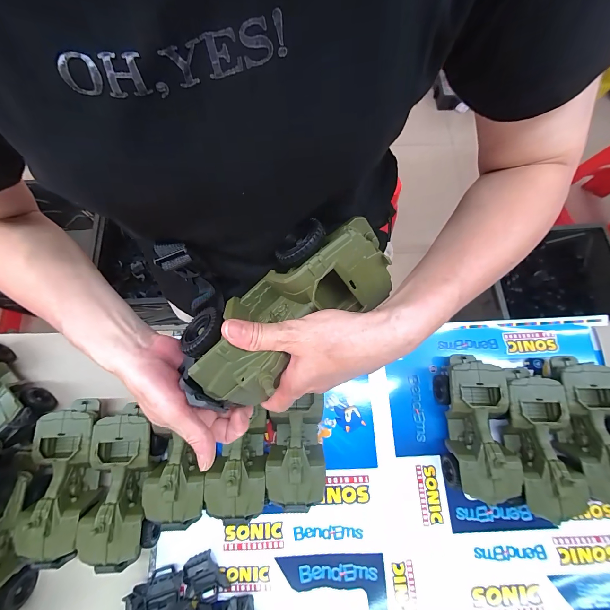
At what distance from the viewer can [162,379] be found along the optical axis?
23.1 cm

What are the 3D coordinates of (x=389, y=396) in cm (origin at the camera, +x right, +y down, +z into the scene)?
(13.9, 15.1, 47.1)

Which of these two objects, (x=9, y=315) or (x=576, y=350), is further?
(x=9, y=315)

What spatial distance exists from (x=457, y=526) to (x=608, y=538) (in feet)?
0.684

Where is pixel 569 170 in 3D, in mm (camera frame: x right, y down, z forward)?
(207, -105, 225)

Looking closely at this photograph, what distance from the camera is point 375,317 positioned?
0.630ft

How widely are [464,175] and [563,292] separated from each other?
93.3 cm

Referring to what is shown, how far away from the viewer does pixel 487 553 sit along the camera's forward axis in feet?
1.334

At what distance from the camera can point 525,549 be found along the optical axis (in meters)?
0.408

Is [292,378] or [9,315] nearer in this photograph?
[292,378]

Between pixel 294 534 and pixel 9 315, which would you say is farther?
pixel 9 315

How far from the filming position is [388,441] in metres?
0.449

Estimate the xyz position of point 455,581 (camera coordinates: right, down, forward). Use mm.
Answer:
(207, 381, 396)

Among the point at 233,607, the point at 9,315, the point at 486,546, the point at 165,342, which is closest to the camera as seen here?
the point at 165,342

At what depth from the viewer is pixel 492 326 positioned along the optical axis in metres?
0.490

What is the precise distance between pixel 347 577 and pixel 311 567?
52mm

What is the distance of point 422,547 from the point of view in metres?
0.409

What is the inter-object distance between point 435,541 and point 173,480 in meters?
0.375

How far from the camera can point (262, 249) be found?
239mm

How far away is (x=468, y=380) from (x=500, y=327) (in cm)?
14.9

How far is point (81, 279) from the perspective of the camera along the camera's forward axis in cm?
27.0

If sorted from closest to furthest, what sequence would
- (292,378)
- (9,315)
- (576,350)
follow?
(292,378)
(576,350)
(9,315)

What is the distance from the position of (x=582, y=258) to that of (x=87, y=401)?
1473mm
